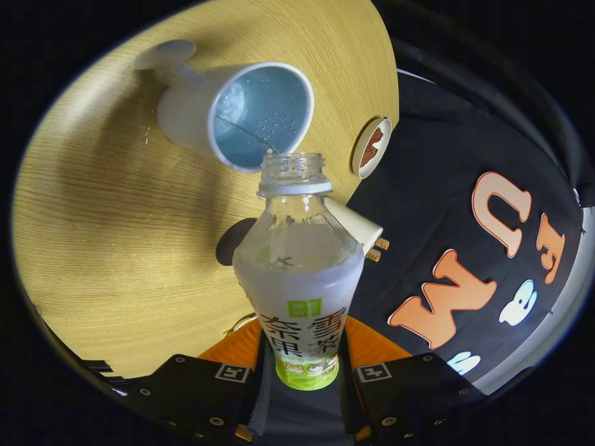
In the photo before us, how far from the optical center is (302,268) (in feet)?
0.232

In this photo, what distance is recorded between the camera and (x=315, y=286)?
0.229 ft

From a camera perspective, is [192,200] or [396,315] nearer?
[192,200]

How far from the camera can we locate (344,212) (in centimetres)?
45.6

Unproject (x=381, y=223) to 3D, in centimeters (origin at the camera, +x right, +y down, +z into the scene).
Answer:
(27.7, 0.2, 63.3)

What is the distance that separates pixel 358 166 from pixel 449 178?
395mm

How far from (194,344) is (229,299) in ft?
0.767

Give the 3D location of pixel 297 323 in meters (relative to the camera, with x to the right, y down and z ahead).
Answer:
(-0.001, 0.051, 0.081)

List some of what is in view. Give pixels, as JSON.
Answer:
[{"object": "round wooden desk", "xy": [108, 235]}]

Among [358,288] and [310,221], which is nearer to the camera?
[310,221]

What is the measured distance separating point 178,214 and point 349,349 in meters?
0.229

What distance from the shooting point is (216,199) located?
0.247 m

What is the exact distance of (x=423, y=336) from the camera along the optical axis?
49.2 centimetres

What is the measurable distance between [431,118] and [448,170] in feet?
0.961

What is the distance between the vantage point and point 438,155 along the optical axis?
0.581 metres

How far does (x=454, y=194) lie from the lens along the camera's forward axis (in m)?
0.540

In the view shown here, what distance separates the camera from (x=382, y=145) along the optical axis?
0.517 meters

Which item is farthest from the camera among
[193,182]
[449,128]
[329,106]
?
[449,128]
